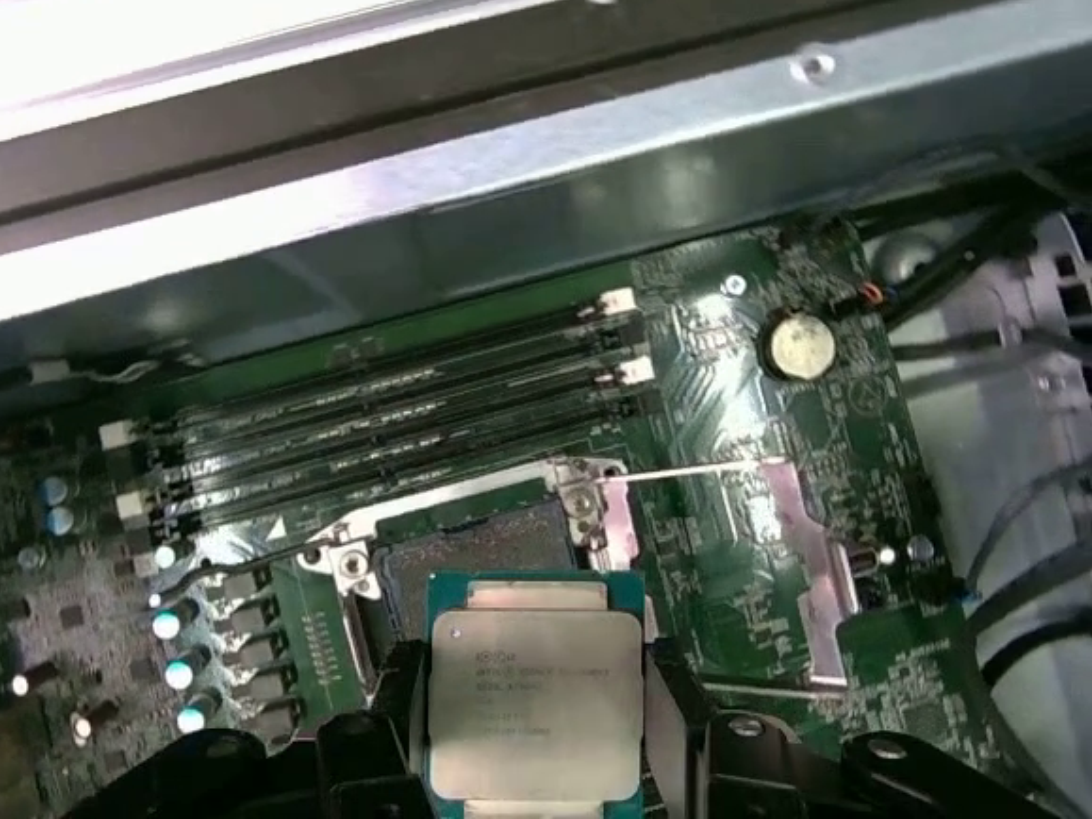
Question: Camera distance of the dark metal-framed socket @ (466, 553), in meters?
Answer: 0.225

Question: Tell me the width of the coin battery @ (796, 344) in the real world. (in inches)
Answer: 0.9

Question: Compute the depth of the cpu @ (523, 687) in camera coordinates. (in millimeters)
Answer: 149

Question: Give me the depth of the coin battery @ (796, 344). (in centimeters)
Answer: 22.7

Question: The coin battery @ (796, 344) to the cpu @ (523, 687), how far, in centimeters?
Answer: 13.7

